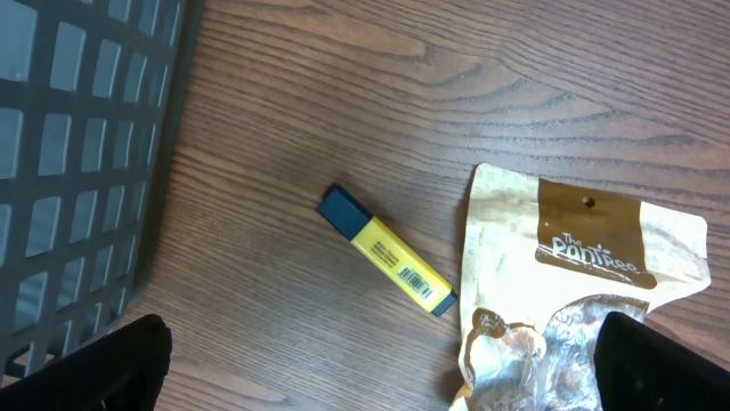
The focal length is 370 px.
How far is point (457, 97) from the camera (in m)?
0.252
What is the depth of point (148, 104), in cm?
21.1
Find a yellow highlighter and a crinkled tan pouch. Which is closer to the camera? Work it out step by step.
Yellow highlighter: at (343, 211), depth ≈ 25.2 cm
Crinkled tan pouch: at (582, 252), depth ≈ 22.5 cm
Compare the depths: 22.5 < 25.2
Closer: crinkled tan pouch
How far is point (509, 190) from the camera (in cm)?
24.9
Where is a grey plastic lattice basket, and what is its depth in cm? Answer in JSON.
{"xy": [95, 62], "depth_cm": 16.0}
